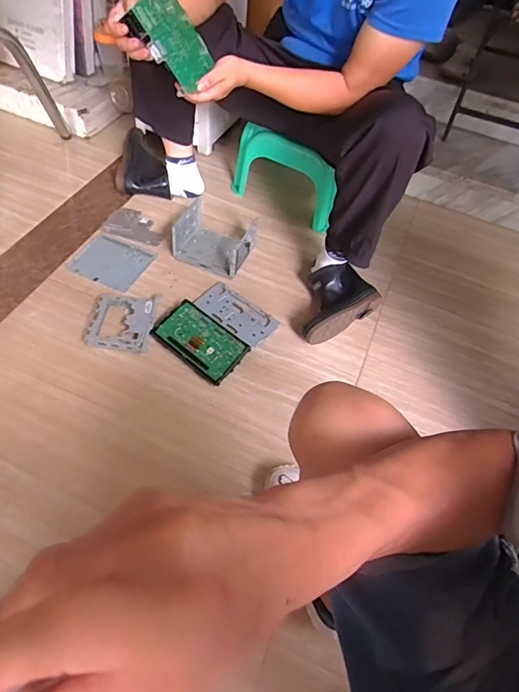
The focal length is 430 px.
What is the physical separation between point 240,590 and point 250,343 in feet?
2.758

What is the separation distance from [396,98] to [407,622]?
81.1 centimetres

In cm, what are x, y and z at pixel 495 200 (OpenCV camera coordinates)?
(65.5, -40.5, 120.0)

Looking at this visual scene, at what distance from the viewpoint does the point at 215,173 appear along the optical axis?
4.400 ft

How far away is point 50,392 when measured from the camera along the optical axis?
88.0cm

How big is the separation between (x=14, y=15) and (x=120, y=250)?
89.8cm

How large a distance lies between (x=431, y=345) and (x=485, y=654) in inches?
30.43

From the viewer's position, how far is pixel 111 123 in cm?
140.1

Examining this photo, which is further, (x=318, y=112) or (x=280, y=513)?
(x=318, y=112)

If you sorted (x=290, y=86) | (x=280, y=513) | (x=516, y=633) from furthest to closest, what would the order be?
(x=290, y=86) → (x=516, y=633) → (x=280, y=513)

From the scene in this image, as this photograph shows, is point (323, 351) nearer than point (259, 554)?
No

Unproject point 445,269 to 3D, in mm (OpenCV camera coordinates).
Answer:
(509, -209, 1184)

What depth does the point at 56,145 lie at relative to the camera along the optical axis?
137.2 centimetres

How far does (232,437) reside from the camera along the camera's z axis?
86.8cm

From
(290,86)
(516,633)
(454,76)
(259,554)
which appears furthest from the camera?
(454,76)

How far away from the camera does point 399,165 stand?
77.2cm

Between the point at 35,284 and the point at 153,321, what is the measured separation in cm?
31.7

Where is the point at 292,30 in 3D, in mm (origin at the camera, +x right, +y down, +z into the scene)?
(73, -689, 943)

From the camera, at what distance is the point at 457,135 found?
1.280 metres

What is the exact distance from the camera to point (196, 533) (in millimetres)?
167

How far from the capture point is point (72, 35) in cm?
134.7

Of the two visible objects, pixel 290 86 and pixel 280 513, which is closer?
pixel 280 513

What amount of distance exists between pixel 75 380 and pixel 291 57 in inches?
34.35
